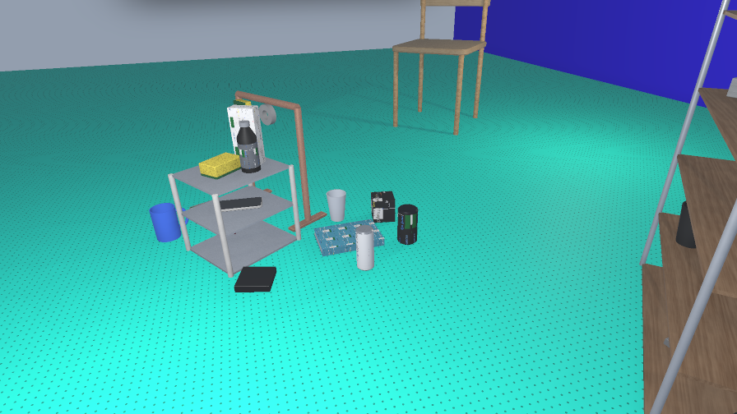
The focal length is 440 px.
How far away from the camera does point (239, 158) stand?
4.323 feet

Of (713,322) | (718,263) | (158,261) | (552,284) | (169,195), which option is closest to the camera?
(718,263)

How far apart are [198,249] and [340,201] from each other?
498 mm

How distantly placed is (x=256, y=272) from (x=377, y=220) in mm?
486

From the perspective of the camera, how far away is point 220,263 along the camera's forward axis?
1357mm

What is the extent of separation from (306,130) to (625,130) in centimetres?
184.3

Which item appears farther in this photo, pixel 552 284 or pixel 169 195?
pixel 169 195

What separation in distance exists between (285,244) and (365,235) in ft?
1.097

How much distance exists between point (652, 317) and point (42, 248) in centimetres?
185.6

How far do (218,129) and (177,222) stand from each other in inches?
51.37

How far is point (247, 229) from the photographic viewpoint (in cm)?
154.2

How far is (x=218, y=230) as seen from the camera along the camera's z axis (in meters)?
1.276

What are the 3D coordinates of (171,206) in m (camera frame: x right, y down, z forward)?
(-0.681, -0.001, 1.507)

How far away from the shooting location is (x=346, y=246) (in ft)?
4.592

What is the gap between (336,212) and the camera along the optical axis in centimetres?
157.0

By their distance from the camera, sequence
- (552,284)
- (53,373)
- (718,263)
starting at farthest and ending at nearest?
(552,284), (53,373), (718,263)

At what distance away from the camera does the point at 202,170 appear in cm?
129.4

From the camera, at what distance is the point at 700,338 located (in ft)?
2.620

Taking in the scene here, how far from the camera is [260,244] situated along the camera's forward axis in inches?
57.16

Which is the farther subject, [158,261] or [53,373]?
[158,261]

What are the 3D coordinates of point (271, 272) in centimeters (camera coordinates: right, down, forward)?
(-28.4, 19.2, 128.3)

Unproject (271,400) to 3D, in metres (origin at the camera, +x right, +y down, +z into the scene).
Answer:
(-0.202, 0.404, 0.910)

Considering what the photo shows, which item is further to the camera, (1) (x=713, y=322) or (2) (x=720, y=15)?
(2) (x=720, y=15)
